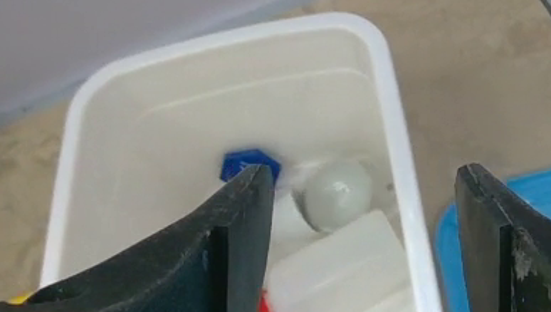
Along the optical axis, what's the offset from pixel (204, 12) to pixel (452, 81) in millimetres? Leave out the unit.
-117
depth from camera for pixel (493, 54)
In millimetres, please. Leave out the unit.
575
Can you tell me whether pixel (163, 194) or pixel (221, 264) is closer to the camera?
pixel (221, 264)
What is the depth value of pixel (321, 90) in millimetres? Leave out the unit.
481
